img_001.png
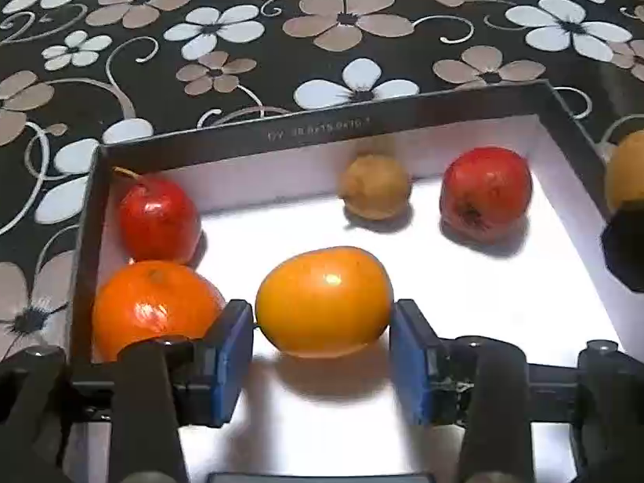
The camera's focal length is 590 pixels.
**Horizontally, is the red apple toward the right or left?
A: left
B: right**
A: left

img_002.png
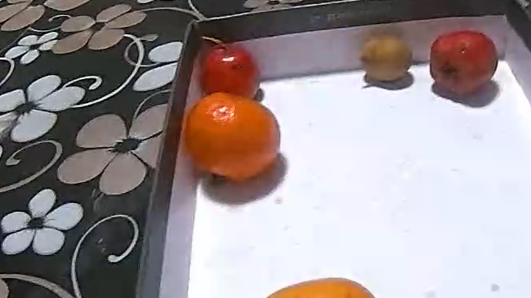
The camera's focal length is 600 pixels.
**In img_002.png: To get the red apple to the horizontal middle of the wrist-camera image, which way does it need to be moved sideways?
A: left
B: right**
A: left

